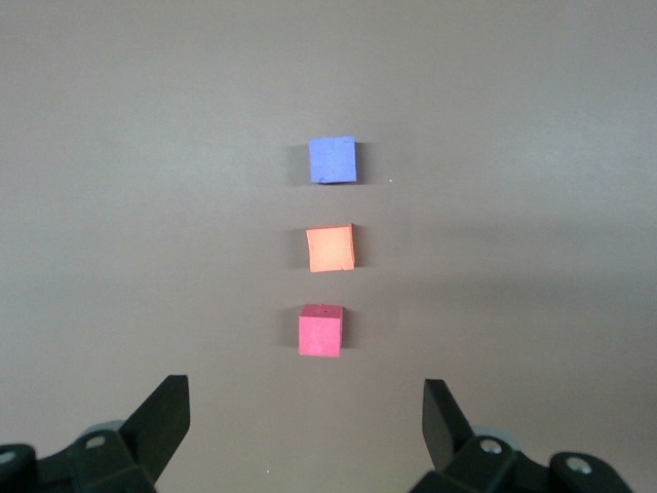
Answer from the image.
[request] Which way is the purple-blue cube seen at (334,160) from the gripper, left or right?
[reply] Right.
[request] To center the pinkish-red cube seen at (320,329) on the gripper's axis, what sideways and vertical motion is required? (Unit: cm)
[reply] 0.6 centimeters left, then 8.6 centimeters down.
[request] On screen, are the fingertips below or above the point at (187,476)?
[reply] Above.
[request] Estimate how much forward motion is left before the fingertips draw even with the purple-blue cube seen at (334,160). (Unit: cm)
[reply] 38.6 centimeters.
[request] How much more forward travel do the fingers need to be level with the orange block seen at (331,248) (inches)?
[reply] 15.2 inches.
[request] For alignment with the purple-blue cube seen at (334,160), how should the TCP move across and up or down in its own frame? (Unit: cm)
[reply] 1.3 centimeters right, then 15.0 centimeters up.
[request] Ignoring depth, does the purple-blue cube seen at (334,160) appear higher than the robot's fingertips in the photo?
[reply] Yes.
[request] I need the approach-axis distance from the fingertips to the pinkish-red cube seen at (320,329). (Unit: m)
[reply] 0.404 meters.
